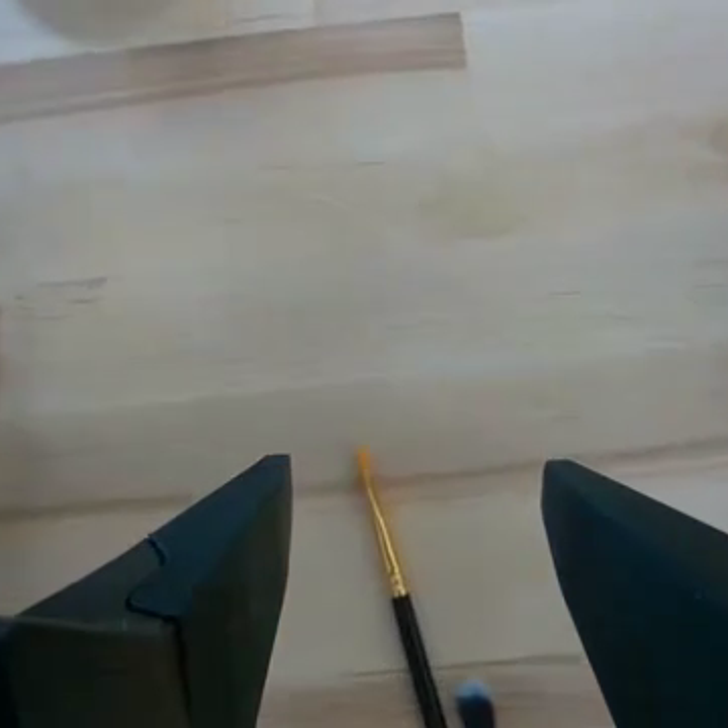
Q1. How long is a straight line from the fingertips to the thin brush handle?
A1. Close to 10.1 centimetres.

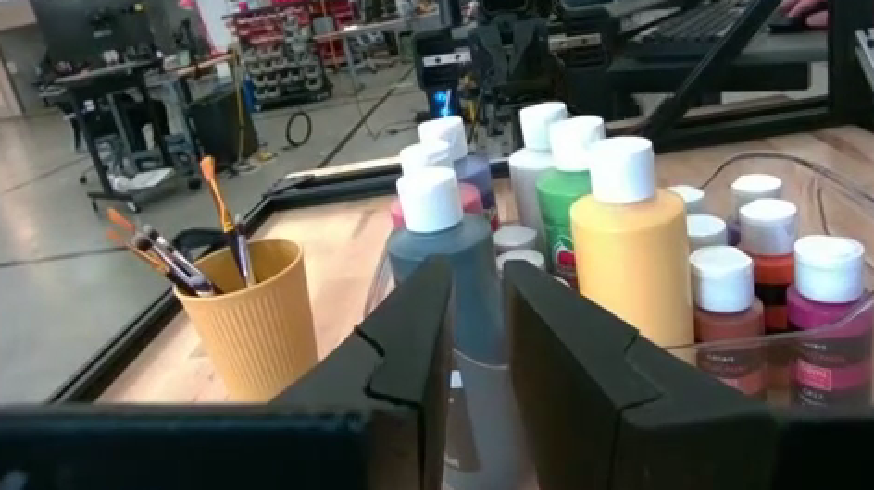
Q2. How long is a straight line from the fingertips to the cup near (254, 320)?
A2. Close to 28.7 centimetres.

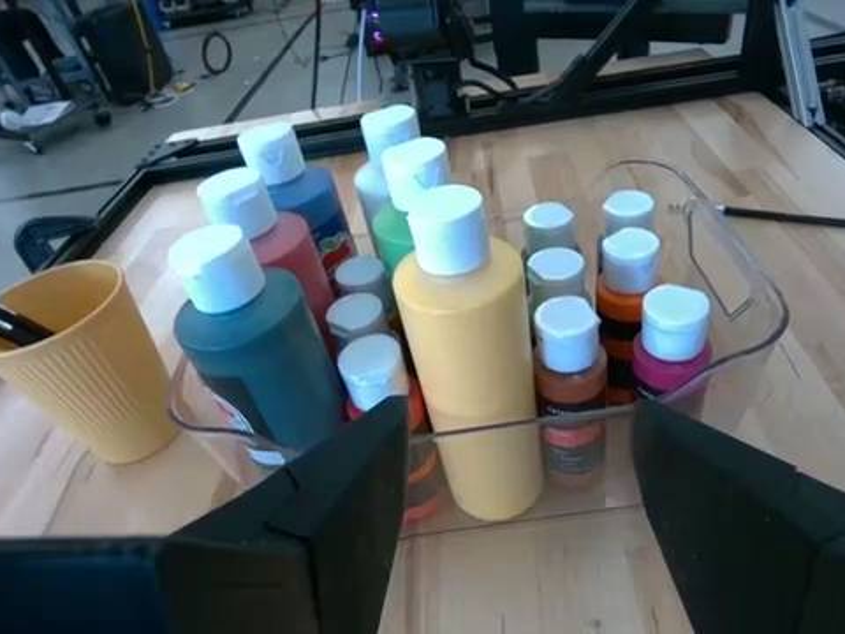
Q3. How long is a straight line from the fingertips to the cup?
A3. Close to 28.7 centimetres.

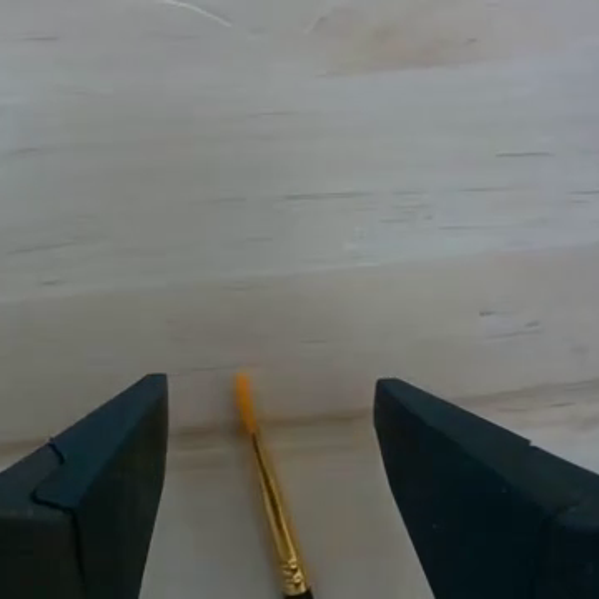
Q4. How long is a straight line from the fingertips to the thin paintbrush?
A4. Close to 3.7 centimetres.

